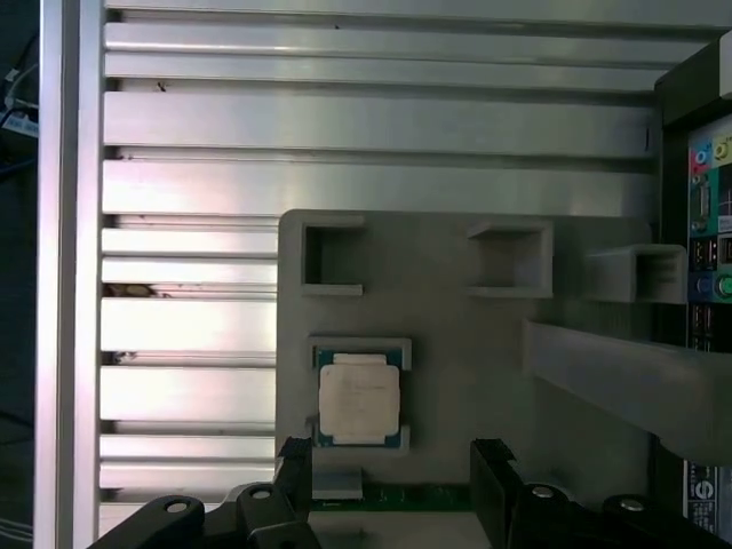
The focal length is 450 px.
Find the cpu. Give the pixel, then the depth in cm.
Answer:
column 357, row 398, 24 centimeters
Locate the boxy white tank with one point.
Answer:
No boxy white tank in this image
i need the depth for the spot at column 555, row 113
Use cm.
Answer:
~26 centimeters
